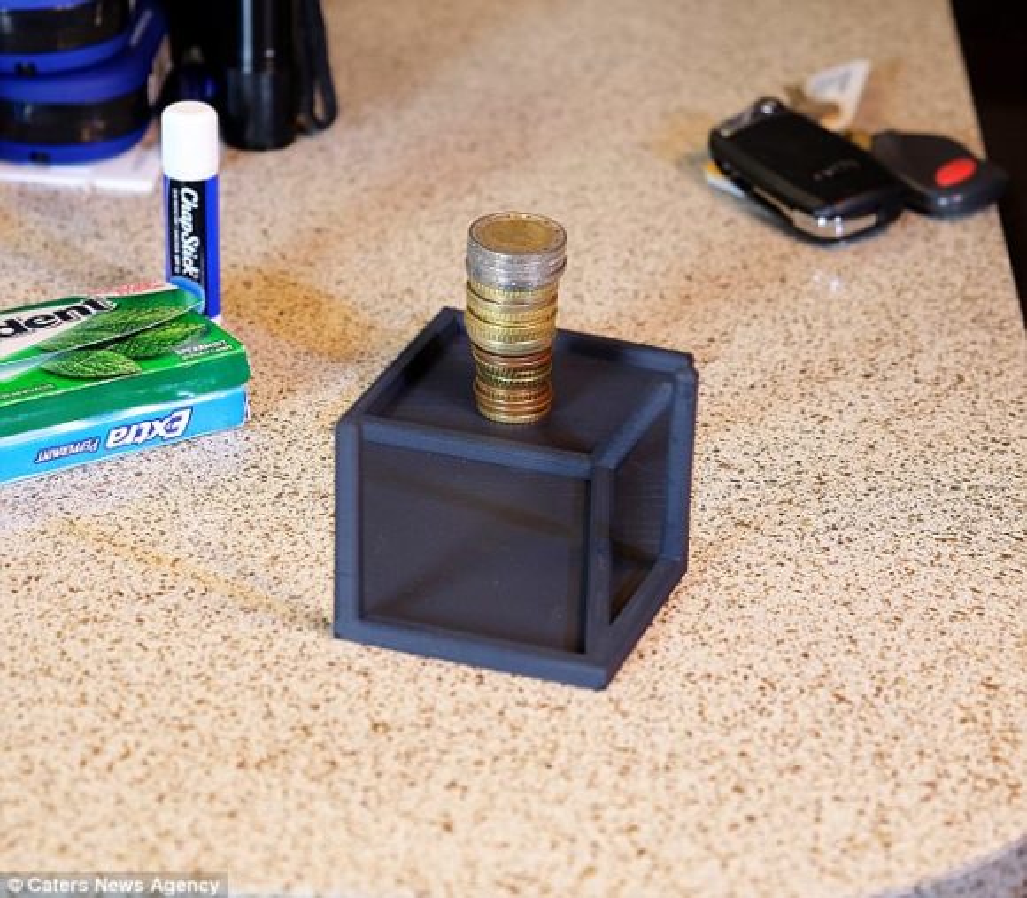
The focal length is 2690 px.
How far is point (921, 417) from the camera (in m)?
0.821
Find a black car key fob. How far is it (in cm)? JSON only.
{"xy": [806, 172], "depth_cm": 91.9}
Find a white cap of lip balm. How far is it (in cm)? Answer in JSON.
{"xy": [190, 140], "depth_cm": 79.3}
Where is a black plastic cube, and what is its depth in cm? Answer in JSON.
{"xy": [516, 507], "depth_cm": 74.7}
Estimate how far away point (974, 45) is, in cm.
118.4
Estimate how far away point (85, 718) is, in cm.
67.9
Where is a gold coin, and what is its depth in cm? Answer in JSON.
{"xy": [517, 234], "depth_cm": 74.1}
